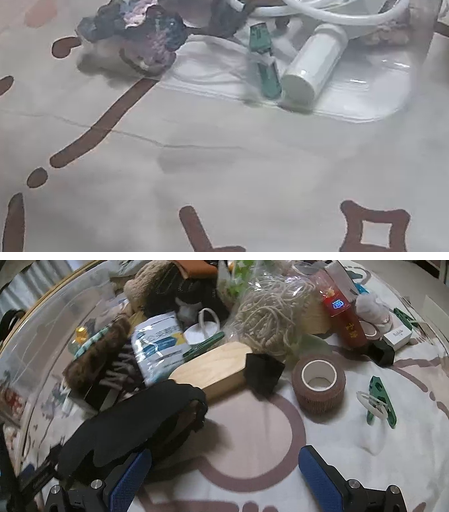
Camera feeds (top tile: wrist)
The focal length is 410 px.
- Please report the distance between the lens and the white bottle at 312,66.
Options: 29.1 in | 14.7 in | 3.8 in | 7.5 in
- 7.5 in
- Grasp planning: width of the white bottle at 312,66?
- 0.8 in
